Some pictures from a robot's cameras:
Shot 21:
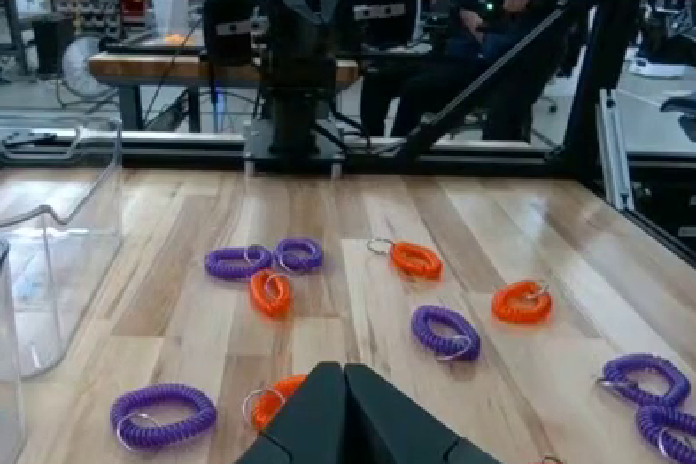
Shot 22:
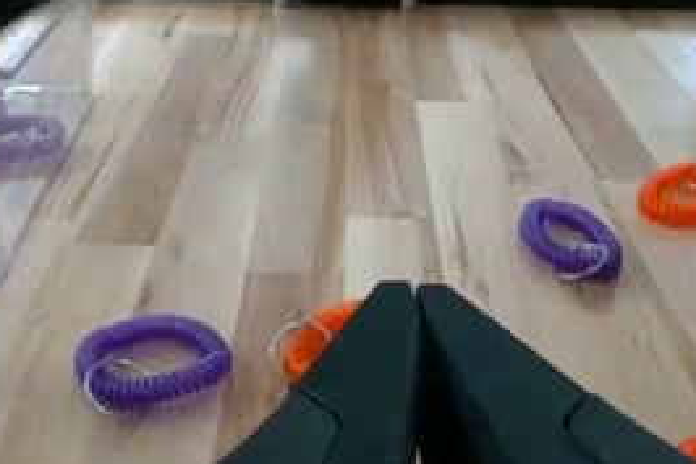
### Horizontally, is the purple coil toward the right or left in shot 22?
left

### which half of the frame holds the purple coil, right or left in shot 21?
left

